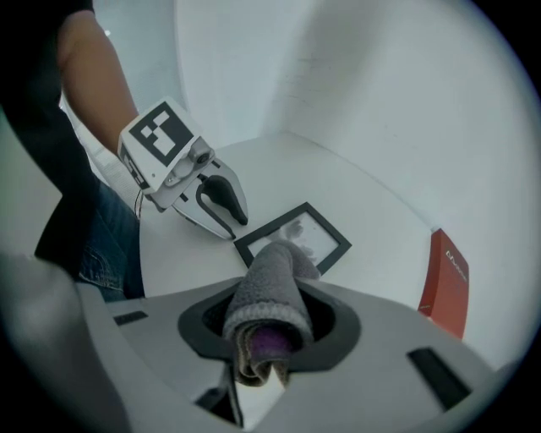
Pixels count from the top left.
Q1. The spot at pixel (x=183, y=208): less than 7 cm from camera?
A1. No.

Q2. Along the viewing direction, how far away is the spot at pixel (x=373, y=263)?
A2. It's about 17.7 cm away.

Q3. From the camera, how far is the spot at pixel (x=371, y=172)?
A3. Roughly 32.6 cm.

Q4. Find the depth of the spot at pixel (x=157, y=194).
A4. The spot at pixel (x=157, y=194) sits about 11.9 cm away.

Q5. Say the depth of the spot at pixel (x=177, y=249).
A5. I'd estimate 18.7 cm.

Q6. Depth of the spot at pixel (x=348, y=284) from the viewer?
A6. It's about 16.1 cm away.

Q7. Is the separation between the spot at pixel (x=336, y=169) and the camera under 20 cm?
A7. No.

